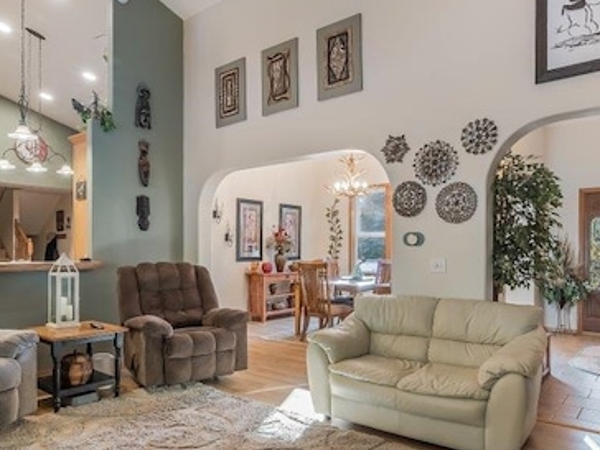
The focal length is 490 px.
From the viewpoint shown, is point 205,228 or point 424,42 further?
point 205,228

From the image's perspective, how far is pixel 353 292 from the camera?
256 inches

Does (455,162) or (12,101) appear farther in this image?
(12,101)

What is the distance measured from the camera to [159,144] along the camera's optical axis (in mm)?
5696

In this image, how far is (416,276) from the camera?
4.11m

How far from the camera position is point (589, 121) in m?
7.06

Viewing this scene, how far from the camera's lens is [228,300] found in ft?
24.3

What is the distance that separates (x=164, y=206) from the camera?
5728 millimetres

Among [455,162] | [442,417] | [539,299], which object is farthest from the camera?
[539,299]

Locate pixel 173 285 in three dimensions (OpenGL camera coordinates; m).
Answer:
(-1.23, -0.60, -4.68)

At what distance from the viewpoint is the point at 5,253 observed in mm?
9254

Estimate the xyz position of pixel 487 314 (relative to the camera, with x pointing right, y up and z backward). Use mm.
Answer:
(1292, -627, -3439)

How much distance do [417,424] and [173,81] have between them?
4708mm

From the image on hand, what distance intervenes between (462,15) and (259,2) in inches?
90.4

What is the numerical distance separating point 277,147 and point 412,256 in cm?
184

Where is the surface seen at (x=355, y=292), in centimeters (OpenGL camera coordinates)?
(72, -91, -648)

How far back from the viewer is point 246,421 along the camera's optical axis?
10.8 ft

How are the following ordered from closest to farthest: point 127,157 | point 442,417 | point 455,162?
1. point 442,417
2. point 455,162
3. point 127,157

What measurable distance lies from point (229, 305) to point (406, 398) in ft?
15.5

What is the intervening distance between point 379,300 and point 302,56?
2560 millimetres

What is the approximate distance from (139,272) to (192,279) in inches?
21.3

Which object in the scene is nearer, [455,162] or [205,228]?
[455,162]

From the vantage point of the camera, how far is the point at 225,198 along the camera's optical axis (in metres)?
7.56
